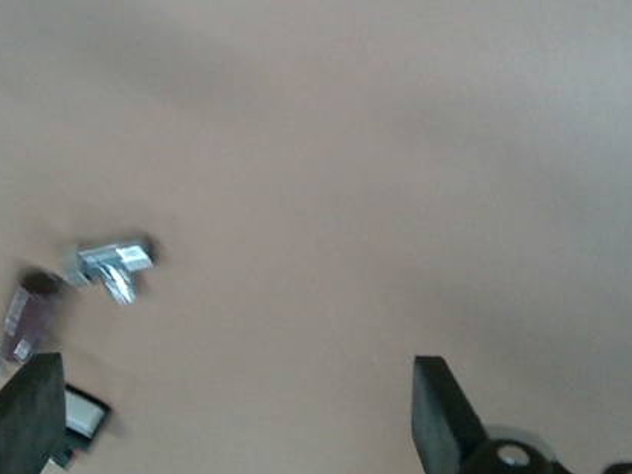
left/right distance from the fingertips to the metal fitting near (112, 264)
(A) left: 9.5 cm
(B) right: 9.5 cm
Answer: A
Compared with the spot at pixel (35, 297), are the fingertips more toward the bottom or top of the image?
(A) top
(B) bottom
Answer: B
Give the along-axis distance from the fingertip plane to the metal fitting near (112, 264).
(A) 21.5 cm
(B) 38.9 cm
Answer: A
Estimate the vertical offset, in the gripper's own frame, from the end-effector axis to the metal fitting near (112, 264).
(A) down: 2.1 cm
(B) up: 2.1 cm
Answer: A
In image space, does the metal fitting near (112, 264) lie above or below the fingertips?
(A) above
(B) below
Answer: A
